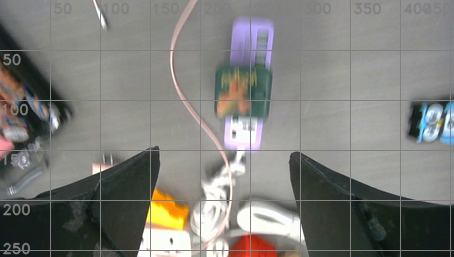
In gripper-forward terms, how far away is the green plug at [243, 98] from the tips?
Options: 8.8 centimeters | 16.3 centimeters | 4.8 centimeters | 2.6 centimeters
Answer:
8.8 centimeters
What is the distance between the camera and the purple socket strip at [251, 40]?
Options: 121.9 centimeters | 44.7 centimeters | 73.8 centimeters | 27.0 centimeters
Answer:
27.0 centimeters
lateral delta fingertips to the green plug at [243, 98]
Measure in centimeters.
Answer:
Right: 1.8 centimeters
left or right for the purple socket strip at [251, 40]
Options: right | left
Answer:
right
